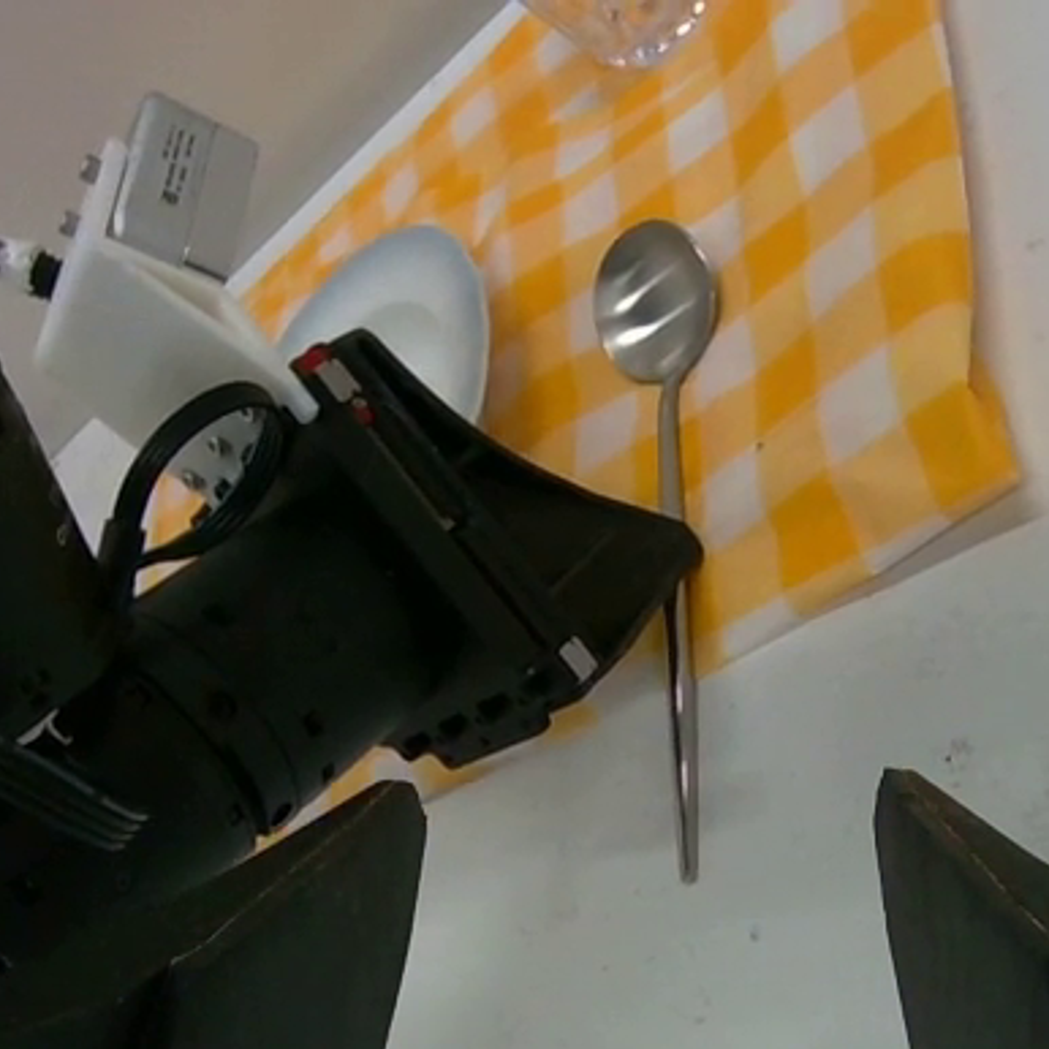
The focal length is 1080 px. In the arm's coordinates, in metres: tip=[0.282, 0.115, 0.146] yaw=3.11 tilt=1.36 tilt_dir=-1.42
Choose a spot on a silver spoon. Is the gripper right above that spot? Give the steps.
Silver spoon: at (653, 283)
Spot straight below the gripper: (1030, 919)
Gap right in the picture ≈ -0.083 m
Gap up in the picture ≈ 0.208 m
Picture right, in the arm's axes = (cos(yaw), sin(yaw)) = (cos(3.11), sin(3.11)) = (-1.000, 0.032)
Picture up, in the arm's axes = (-sin(yaw), cos(yaw)) = (-0.032, -1.000)
Move = gap right · picture right + gap up · picture up = -0.083 · (-1.000, 0.032) + 0.208 · (-0.032, -1.000) = (0.076, -0.211) m
Target = tip + move = (0.282, 0.115) + (0.076, -0.211) = (0.358, -0.096) m
Distance to move = √(0.076² + (-0.211)²) = 0.224 m
Lined up (within 0.02 m)? 0.224 ≥ 0.02, so no
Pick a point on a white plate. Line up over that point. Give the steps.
White plate: at (411, 286)
Spot straight below the gripper: (1030, 919)
Gap right in the picture ≈ -0.194 m
Gap up in the picture ≈ 0.265 m
Picture right, in the arm's axes = (cos(yaw), sin(yaw)) = (cos(3.11), sin(3.11)) = (-1.000, 0.032)
Picture up, in the arm's axes = (-sin(yaw), cos(yaw)) = (-0.032, -1.000)
Move = gap right · picture right + gap up · picture up = -0.194 · (-1.000, 0.032) + 0.265 · (-0.032, -1.000) = (0.186, -0.271) m
Target = tip + move = (0.282, 0.115) + (0.186, -0.271) = (0.468, -0.156) m
Distance to move = √(0.186² + (-0.271)²) = 0.329 m
Lined up before the move (within 0.02 m)? 0.329 ≥ 0.02, so no
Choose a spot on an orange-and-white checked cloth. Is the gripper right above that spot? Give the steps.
Orange-and-white checked cloth: at (797, 134)
Spot straight below the gripper: (1030, 919)
Gap right in the picture ≈ -0.028 m
Gap up in the picture ≈ 0.239 m
Picture right, in the arm's axes = (cos(yaw), sin(yaw)) = (cos(3.11), sin(3.11)) = (-1.000, 0.032)
Picture up, in the arm's axes = (-sin(yaw), cos(yaw)) = (-0.032, -1.000)
Move = gap right · picture right + gap up · picture up = -0.028 · (-1.000, 0.032) + 0.239 · (-0.032, -1.000) = (0.020, -0.240) m
Target = tip + move = (0.282, 0.115) + (0.020, -0.240) = (0.302, -0.125) m
Distance to move = √(0.020² + (-0.240)²) = 0.241 m
Lined up (within 0.02 m)? 0.241 ≥ 0.02, so no
